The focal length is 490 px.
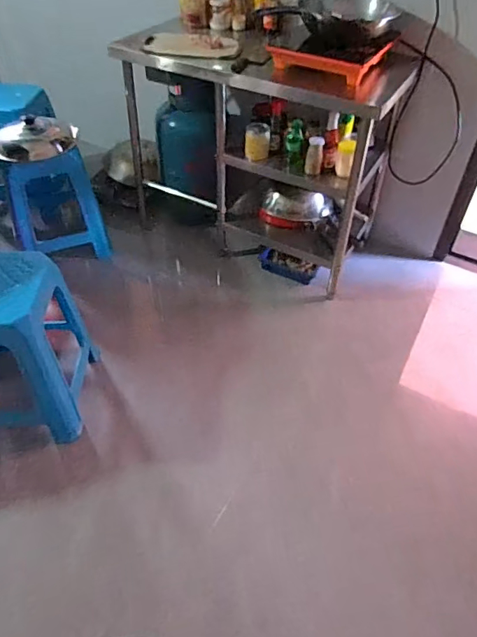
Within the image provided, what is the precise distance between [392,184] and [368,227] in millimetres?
199

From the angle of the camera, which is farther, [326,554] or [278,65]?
[278,65]

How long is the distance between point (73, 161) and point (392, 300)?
1.345 metres

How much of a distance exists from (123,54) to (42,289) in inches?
35.32

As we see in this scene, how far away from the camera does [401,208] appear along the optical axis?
1.865 m

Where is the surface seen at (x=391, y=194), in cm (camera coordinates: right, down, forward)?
(58.7, -47.7, 184.6)

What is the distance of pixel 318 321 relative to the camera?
1851mm

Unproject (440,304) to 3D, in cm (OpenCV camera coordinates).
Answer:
(82.2, -6.3, 199.2)

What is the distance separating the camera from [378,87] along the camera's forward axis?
1.551m

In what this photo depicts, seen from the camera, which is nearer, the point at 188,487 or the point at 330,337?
the point at 188,487

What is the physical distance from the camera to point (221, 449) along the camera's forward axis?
1534 millimetres

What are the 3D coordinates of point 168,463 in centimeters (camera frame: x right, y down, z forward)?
(-20.5, 42.3, 149.0)

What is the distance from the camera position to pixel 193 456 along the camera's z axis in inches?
59.98

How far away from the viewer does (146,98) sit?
2.211 metres

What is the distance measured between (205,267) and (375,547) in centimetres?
125.4

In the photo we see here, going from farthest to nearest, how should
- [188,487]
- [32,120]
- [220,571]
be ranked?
[32,120] → [188,487] → [220,571]

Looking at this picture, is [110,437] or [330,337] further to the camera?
[330,337]

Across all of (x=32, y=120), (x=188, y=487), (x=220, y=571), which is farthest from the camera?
(x=32, y=120)

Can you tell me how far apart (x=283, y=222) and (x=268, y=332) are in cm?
44.2

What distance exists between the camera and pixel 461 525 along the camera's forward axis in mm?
1363

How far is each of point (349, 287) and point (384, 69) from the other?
769mm

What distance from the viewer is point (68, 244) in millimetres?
1941

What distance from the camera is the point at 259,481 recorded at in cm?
140.1
